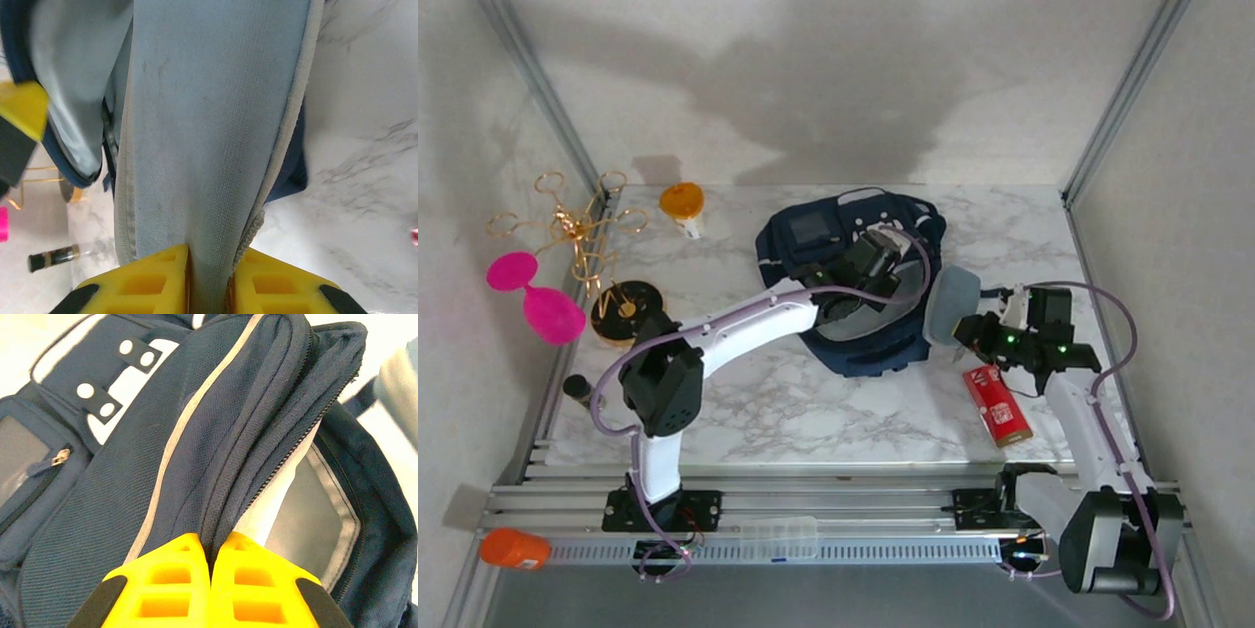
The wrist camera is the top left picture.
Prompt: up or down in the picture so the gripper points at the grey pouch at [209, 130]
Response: up

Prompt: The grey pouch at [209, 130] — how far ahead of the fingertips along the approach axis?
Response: 0.008 m

